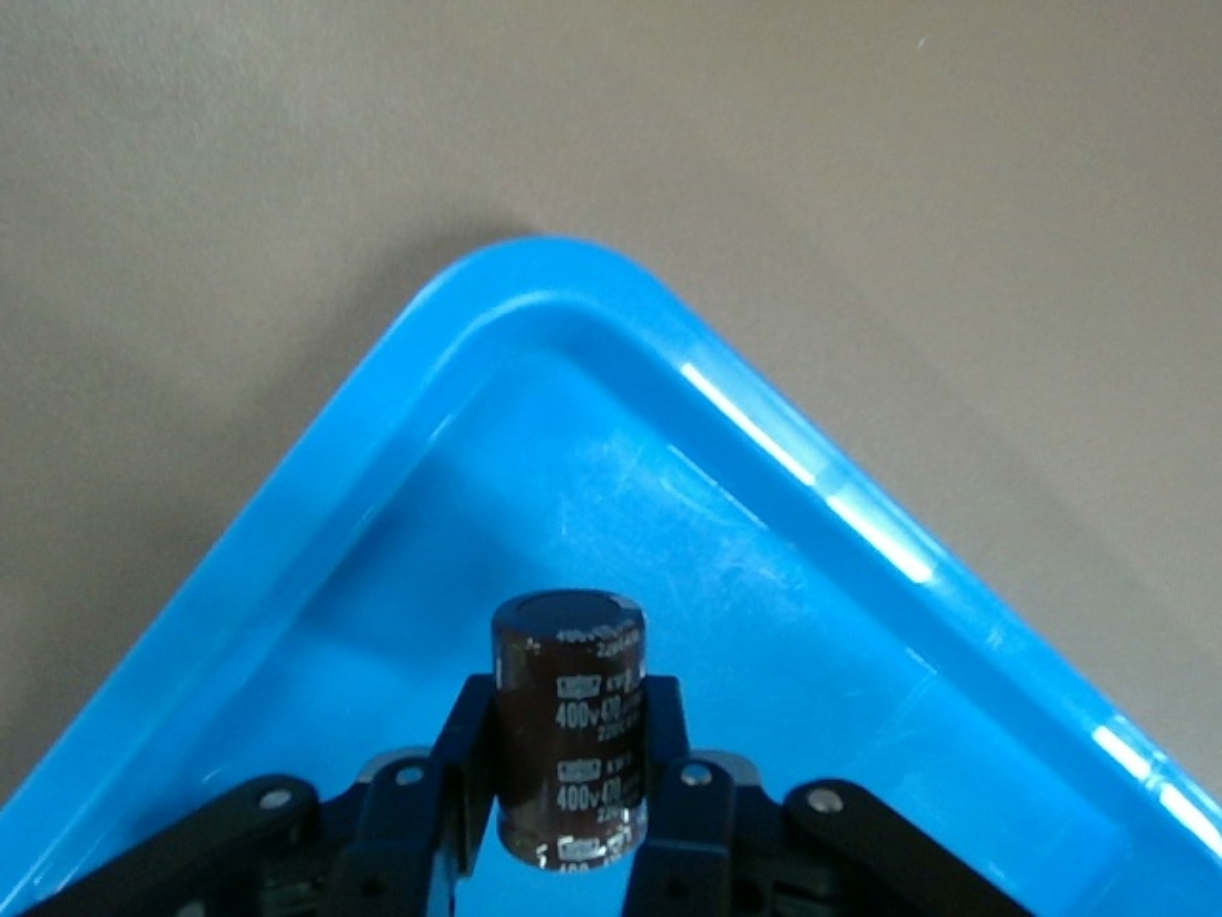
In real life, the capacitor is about 0.050 m long.
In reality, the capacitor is 0.026 m wide.
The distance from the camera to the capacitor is 0.127 m.
